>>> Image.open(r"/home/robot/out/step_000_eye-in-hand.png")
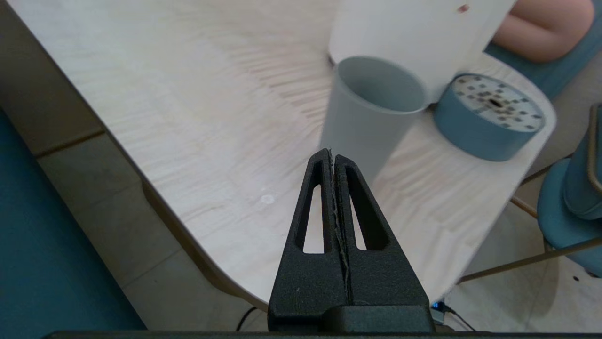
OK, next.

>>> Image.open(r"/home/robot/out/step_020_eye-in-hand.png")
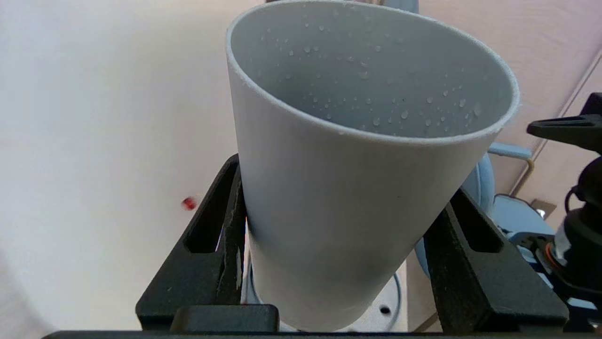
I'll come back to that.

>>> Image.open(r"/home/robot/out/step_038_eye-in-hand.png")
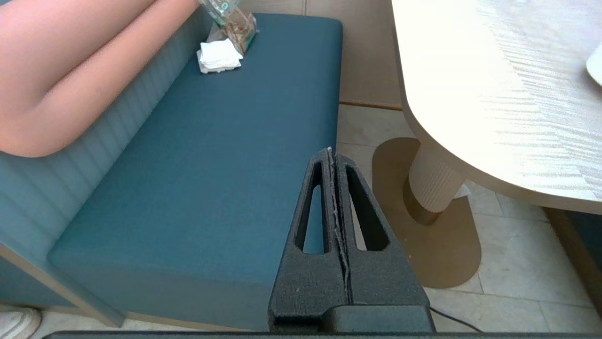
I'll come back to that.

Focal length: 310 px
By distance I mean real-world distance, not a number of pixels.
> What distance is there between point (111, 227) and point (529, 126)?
72.4 centimetres
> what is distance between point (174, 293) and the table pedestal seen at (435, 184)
77.6 centimetres
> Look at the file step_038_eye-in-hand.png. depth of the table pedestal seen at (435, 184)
94.3 centimetres
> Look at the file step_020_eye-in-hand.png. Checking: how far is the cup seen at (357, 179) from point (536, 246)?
51.8 centimetres
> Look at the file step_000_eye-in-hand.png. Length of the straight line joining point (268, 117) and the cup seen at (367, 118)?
17.0 centimetres
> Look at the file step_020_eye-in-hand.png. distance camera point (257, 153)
7.8 centimetres
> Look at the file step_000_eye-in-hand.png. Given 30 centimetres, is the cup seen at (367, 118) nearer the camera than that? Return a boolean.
true
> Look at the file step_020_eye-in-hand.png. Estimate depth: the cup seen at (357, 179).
6.7 centimetres
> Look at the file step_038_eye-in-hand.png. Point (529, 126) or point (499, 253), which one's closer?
point (529, 126)
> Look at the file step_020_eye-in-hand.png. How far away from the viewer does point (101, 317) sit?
22.6 centimetres
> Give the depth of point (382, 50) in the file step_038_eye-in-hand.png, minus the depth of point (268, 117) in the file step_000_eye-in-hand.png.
109.0 centimetres
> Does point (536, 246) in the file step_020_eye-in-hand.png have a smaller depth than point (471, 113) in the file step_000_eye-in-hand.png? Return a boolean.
false
